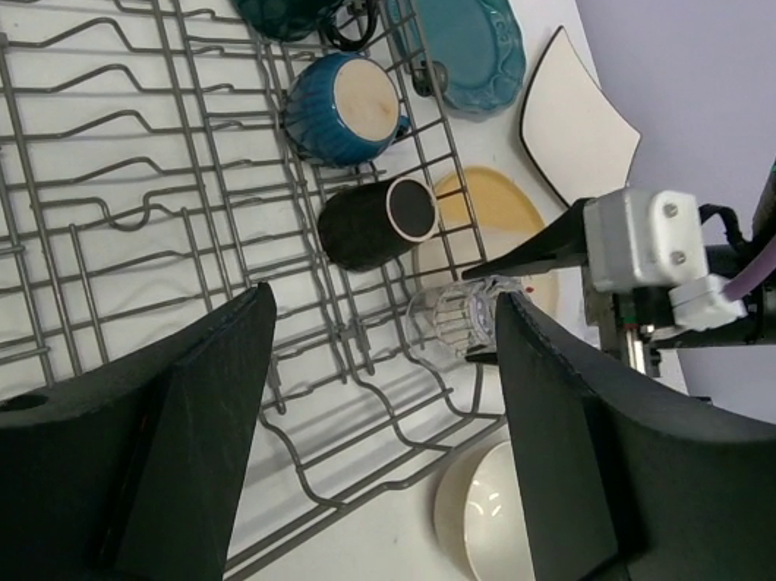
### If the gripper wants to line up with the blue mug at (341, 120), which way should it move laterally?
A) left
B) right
A

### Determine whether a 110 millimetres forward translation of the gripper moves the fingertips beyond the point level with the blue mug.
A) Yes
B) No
B

